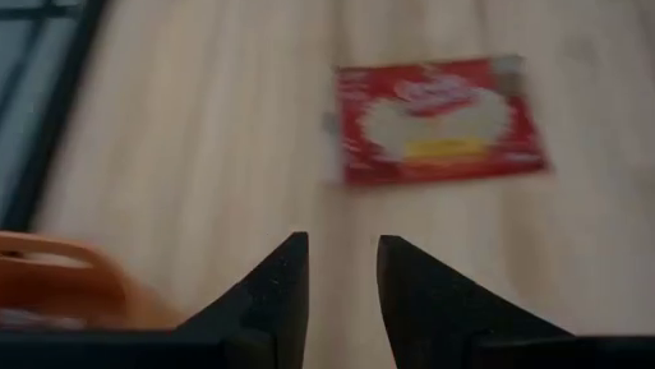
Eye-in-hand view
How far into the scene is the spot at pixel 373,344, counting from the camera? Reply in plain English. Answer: The image puts the spot at pixel 373,344 at a depth of 28.6 centimetres.
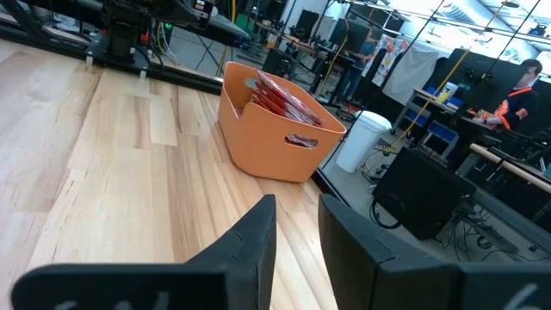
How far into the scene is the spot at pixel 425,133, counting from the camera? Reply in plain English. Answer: The image puts the spot at pixel 425,133 at a depth of 316.0 centimetres.
